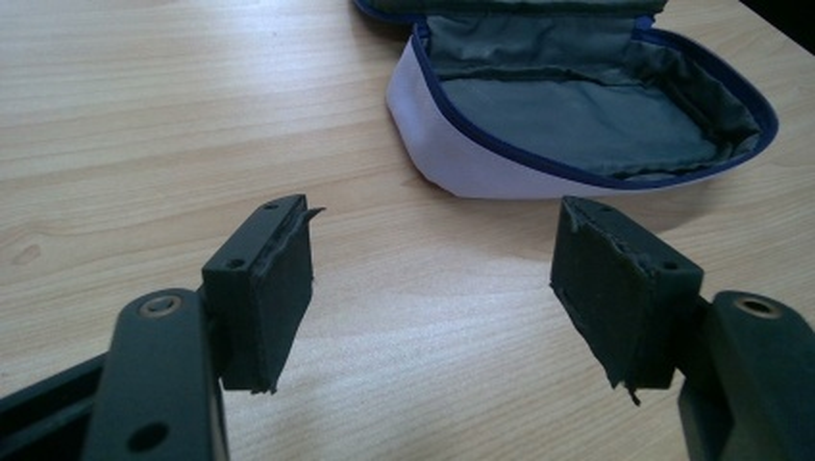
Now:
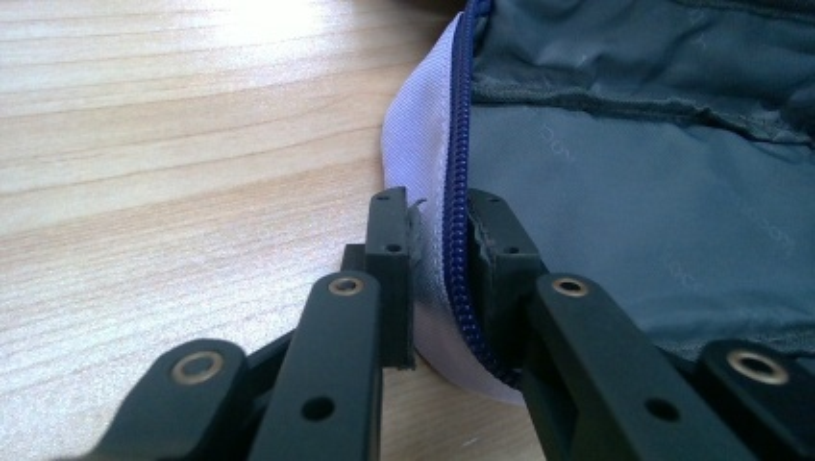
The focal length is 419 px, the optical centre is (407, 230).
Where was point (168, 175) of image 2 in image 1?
[294, 123]
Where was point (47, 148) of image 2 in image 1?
[239, 112]
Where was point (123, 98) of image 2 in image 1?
[269, 91]
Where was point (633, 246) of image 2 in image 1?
[546, 157]
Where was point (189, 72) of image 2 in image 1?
[298, 79]
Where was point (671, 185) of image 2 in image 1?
[573, 130]
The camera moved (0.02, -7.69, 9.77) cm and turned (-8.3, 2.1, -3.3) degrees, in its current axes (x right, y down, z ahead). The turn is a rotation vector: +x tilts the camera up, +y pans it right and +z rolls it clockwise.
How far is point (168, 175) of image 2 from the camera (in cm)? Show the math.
Match in image 1: (294, 123)
Lens distortion: small
Without the rotation = (294, 123) rotated by (8.3, -2.1, 3.3) degrees = (280, 46)
Shift in y = 46 - 175 = -129 px
Pixels from centre = 46 - 230 = -184 px
Depth = (focal length · move down - pixels from centre · move ahead) / shift = (419 · (-7.69) - (-184) · 9.77) / (-129) = (-3222.11 - (-1797.68)) / (-129) = -1424.43 / (-129) = 11.0 cm
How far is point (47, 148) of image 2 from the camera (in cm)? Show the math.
Match in image 1: (239, 112)
Lens distortion: small
Without the rotation = (239, 112) rotated by (8.3, -2.1, 3.3) degrees = (220, 30)
Shift in x = 220 - 47 = 173 px
Pixels from centre = 220 - 407 = -187 px
Depth = (focal length · move right - pixels from centre · move ahead) / shift = (419 · 0.02 - (-187) · 9.77) / 173 = (8.38 - (-1826.99)) / 173 = 1835.37 / 173 = 10.6 cm
